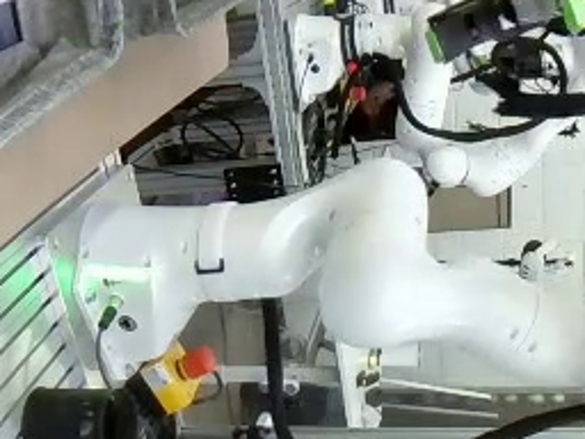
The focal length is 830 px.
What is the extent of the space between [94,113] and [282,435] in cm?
73.2

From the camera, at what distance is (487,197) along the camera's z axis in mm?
3176

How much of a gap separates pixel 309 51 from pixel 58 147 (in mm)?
1414

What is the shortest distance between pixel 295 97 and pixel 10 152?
1420 mm

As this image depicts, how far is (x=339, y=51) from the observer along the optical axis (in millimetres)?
2078

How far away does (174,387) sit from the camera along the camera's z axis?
1053 mm

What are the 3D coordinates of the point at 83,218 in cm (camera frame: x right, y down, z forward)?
(-24.6, -0.5, 95.9)

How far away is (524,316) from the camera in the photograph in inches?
32.21

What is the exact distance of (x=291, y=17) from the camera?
6.460ft

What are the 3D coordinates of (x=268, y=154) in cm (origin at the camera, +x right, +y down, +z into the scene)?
(-6.5, -17.3, 219.7)

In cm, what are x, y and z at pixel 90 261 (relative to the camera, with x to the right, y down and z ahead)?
(-23.2, 4.4, 93.5)

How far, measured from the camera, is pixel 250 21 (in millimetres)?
2195

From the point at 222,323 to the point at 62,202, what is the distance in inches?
111.80

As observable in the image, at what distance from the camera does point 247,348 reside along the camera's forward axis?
3766mm

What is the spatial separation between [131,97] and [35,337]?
0.280 meters

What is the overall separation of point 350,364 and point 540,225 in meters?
1.788

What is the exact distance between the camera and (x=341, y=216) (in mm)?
889

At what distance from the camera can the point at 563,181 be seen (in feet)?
11.884
